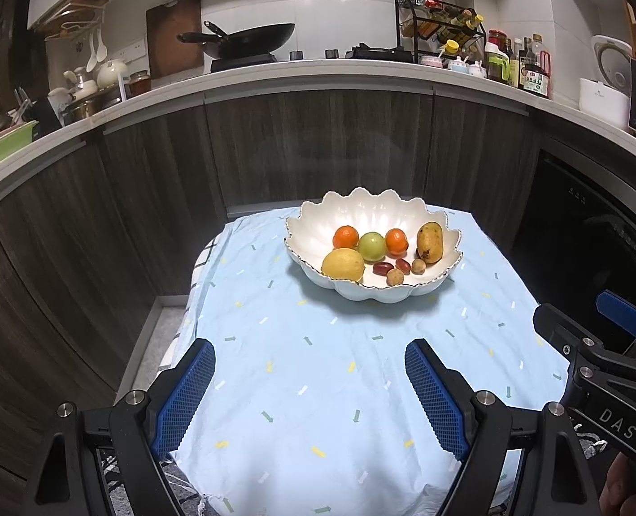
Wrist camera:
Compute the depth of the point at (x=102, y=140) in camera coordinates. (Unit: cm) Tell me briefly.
Roughly 57.1 cm from the viewpoint.
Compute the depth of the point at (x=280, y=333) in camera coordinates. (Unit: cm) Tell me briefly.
34.6 cm or so.
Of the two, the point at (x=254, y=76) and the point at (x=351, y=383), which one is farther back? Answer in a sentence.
The more distant is the point at (x=254, y=76).
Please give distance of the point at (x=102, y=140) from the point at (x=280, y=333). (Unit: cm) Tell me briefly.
roughly 76.9 cm
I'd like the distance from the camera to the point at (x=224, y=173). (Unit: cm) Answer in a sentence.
That's 69.2 cm.
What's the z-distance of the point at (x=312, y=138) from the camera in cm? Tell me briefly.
Estimated at 65.4 cm.
